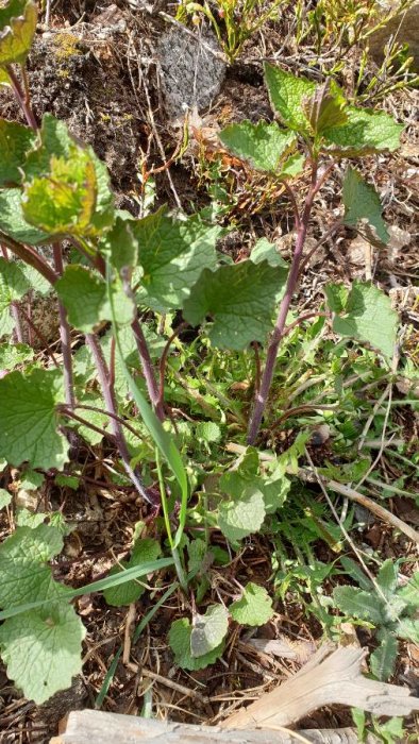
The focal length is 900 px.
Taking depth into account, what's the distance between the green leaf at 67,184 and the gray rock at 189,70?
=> 0.441 m
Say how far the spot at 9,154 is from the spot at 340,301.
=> 0.232 m
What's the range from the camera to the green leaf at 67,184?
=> 0.478 m
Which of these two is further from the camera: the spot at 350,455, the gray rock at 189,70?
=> the gray rock at 189,70
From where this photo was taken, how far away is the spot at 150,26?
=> 0.868 m
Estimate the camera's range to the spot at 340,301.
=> 0.603 m
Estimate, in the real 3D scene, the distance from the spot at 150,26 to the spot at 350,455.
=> 0.455 m
